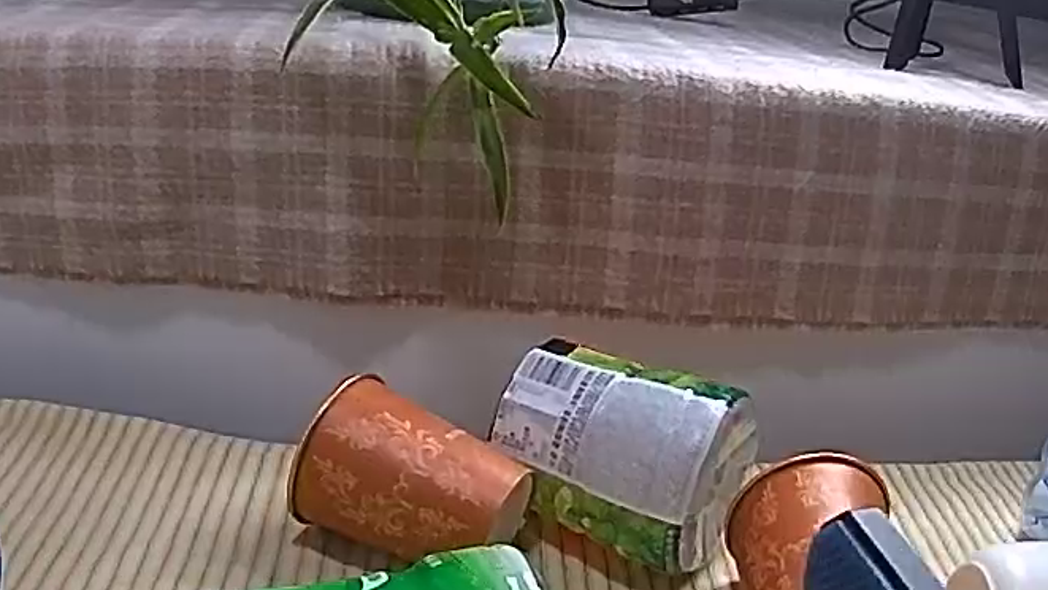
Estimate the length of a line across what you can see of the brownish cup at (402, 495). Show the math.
Actual size ≈ 5.8 cm
Endpoints: (373, 547), (446, 422)
Size in pixels = sqrt((446 - 373)^2 + (547 - 422)^2) = 145 px
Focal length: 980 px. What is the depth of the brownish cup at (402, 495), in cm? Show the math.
Distance = focal length * actual size / size in pixels = 980 * 5.8 / 145 = 39.2 cm
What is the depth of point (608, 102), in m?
0.471
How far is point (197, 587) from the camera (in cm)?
37.0
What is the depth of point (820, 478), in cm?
35.0
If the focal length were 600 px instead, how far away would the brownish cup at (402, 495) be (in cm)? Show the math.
Distance = focal length * actual size / size in pixels = 600 * 5.8 / 145 = 24.0 cm
